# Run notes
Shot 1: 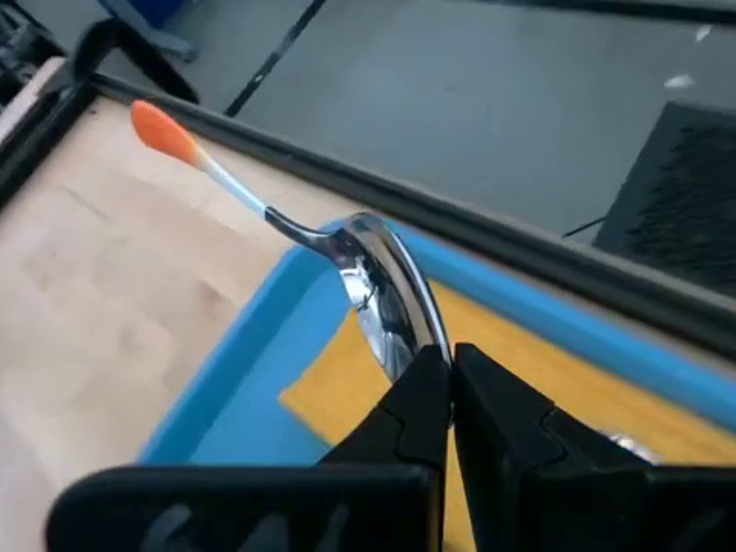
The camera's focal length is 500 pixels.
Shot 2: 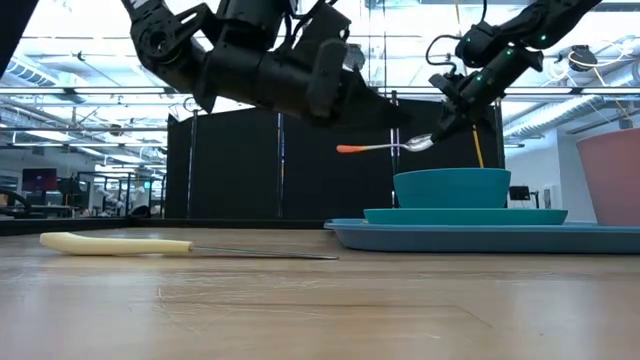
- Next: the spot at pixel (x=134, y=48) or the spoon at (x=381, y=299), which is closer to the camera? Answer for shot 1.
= spoon at (x=381, y=299)
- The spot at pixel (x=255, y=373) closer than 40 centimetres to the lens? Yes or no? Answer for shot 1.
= Yes
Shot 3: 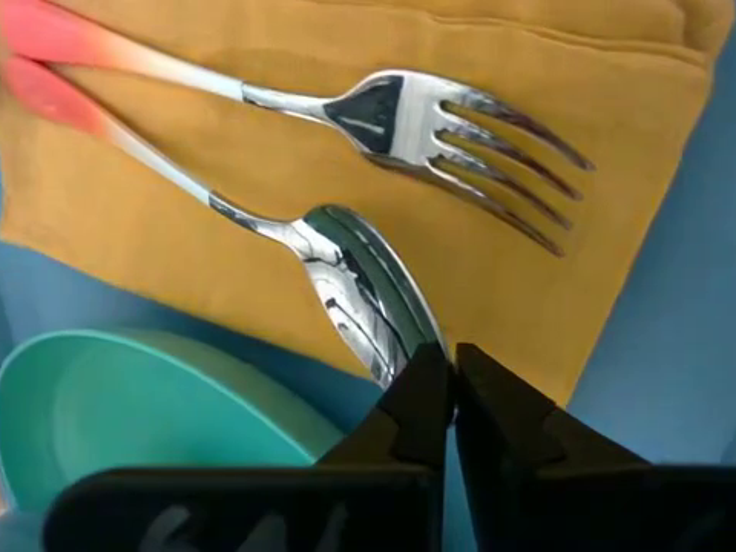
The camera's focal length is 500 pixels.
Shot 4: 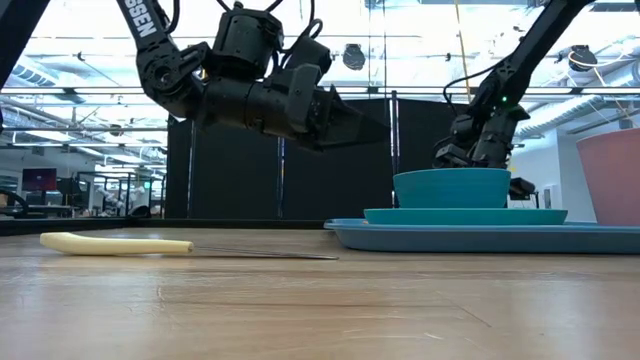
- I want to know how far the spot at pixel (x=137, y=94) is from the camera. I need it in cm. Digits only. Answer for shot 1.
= 55.6
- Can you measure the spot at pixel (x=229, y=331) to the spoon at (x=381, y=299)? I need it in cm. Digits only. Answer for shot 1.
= 24.1
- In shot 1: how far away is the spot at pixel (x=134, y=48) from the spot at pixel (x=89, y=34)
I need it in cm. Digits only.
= 4.9
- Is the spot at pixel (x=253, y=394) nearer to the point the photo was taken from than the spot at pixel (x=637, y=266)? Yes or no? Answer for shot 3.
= No
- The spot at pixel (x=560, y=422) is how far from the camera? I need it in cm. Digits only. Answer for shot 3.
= 6.7
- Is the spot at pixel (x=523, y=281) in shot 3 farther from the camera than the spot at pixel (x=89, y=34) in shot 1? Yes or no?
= No
